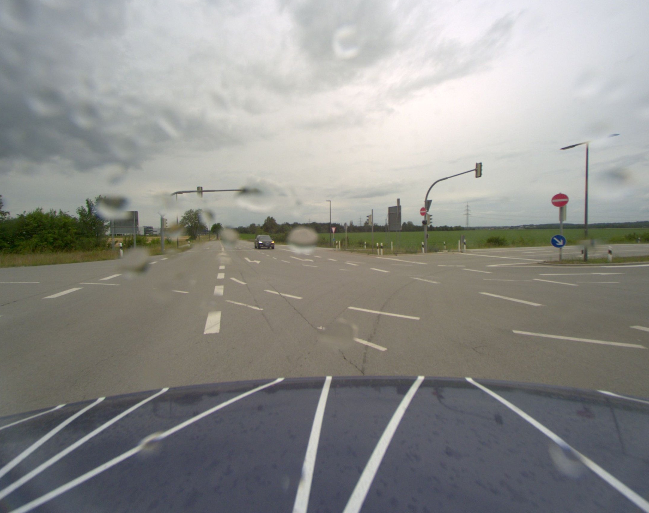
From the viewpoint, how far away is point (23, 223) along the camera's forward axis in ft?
79.6

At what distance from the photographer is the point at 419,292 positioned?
7925 millimetres

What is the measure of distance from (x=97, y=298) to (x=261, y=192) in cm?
2173

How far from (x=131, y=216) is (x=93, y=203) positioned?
817 cm

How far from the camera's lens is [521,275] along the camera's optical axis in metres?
11.3

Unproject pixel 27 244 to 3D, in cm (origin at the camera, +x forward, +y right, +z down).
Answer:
(2389, -2538, -104)

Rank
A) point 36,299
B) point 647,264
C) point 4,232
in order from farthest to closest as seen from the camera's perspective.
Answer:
point 4,232, point 647,264, point 36,299

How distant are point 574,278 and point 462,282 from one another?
5.02 meters

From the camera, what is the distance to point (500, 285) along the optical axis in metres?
8.96

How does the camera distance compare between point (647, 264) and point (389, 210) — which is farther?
point (389, 210)

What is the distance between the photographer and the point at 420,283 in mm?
9417

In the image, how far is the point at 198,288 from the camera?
8780mm

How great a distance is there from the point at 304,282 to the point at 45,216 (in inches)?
1187

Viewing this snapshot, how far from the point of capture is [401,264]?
1569 centimetres

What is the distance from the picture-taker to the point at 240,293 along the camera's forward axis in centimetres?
802

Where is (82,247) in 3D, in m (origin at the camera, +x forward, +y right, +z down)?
(27.37, -23.84, -0.98)

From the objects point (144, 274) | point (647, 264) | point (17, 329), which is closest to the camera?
point (17, 329)

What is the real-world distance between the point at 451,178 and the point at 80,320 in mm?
22502

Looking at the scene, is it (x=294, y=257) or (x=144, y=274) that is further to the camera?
(x=294, y=257)

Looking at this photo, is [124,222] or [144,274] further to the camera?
[124,222]

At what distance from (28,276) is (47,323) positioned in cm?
946

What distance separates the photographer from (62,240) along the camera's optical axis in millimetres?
26205

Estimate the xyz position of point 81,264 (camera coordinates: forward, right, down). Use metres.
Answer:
(16.83, -14.65, 0.43)
